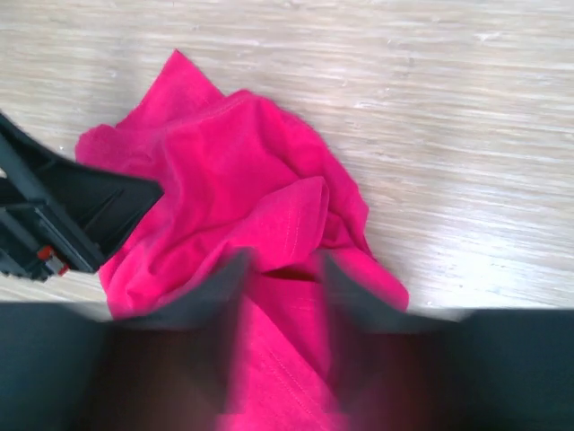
Looking through the camera, the surface at (145, 74) is about 33.7 centimeters away.
The surface at (539, 281) lies at a distance from the surface at (145, 74) of about 38.4 centimeters.
Of the surface at (125, 55) and the surface at (376, 37), the one in front from the camera's view is the surface at (376, 37).
The estimated distance from the surface at (376, 37) to the surface at (125, 55) is 23.9 centimeters.
The z-distance from the camera to the surface at (492, 215) is 26.9 centimeters.
The scene depth at the surface at (200, 224) is 30.9 centimeters.
A string stretched from the surface at (200, 224) to the surface at (492, 215) would measure 23.9 centimeters.
The image puts the surface at (539, 281) at a depth of 26.3 centimeters.
